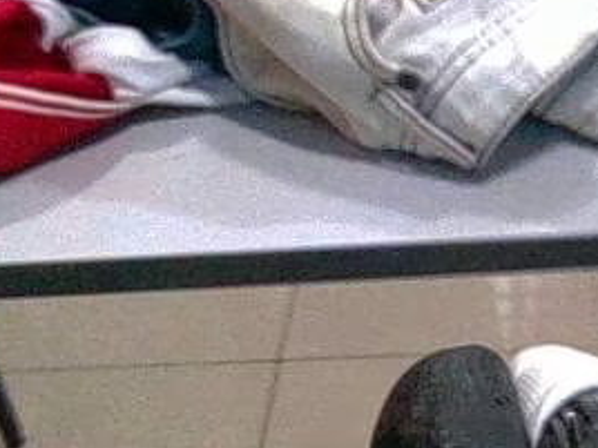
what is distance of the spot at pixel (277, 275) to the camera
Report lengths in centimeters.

33.2

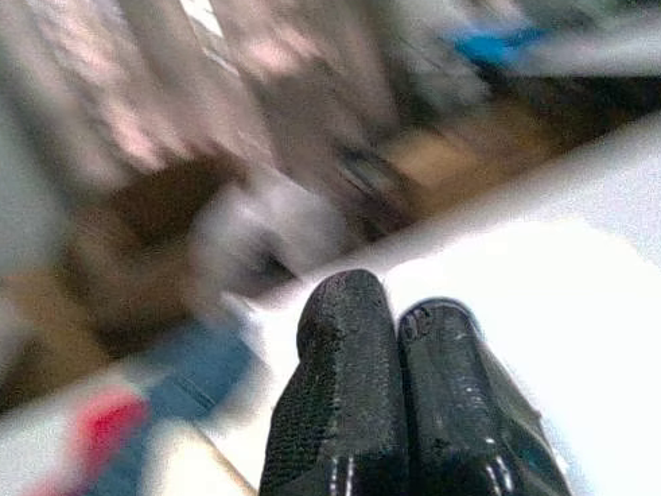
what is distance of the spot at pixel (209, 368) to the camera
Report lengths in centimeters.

37.3

